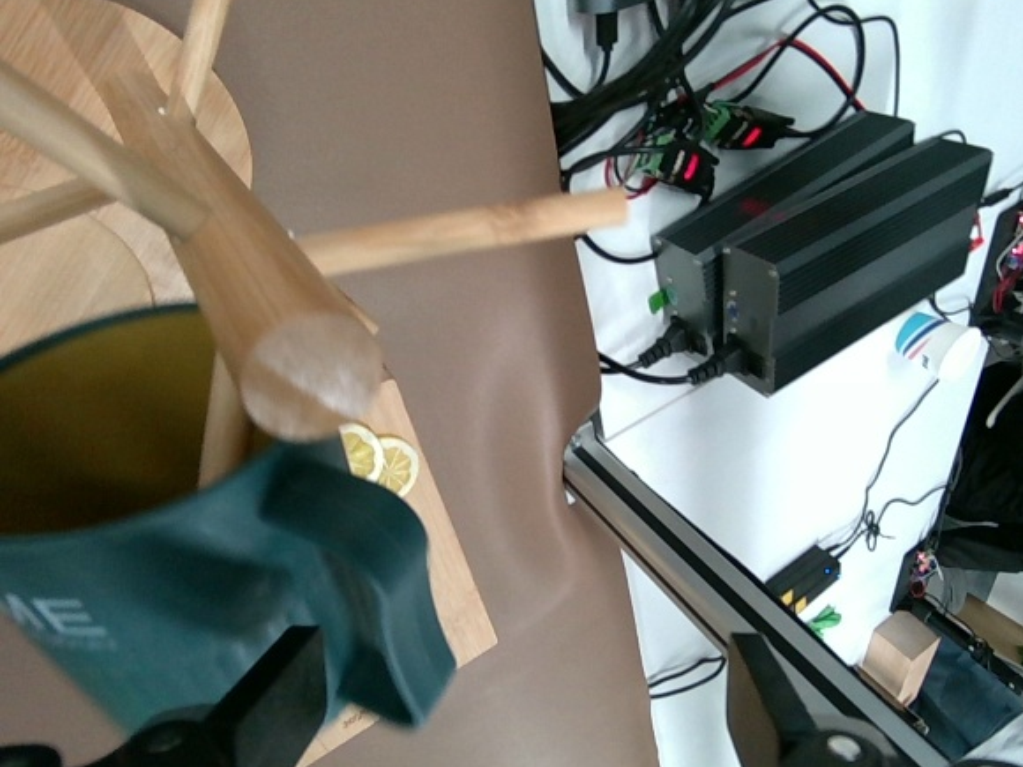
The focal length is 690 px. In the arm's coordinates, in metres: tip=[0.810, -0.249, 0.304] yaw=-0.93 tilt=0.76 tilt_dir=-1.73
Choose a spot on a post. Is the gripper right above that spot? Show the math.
Post: pixel (267, 318)
Going straight down, the gripper lands at: (238, 264)
Error right in the image ≈ -0.031 m (measured parallel to the ground, though from here the point appears right of the landing spot)
Error up in the image ≈ 0.093 m (measured parallel to the ground, though from here the point appears below the landing spot)
Image right, in the arm's axes = (cos(yaw), sin(yaw)) = (cos(-0.93), sin(-0.93)) = (0.598, -0.802)
Image up, in the arm's axes = (-sin(yaw), cos(yaw)) = (0.802, 0.598)
Move = error right * image right + error up * image up = -0.031 * (0.598, -0.802) + 0.093 * (0.802, 0.598) = (0.056, 0.080) m
Goal = tip + move = (0.810, -0.249) + (0.056, 0.080) = (0.866, -0.169) m
Distance to move = sqrt(0.056^2 + 0.080^2) = 0.098 m
Lined up (within 0.02 m)? 0.098 >= 0.02, so no
